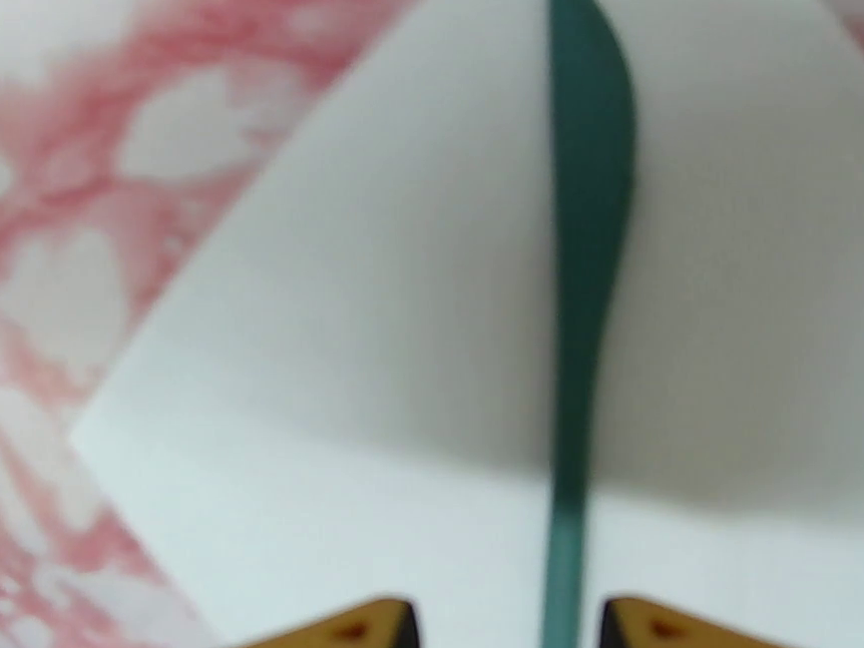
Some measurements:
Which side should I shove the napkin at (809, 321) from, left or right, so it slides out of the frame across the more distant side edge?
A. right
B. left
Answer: A
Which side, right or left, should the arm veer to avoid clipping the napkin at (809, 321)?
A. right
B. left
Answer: B
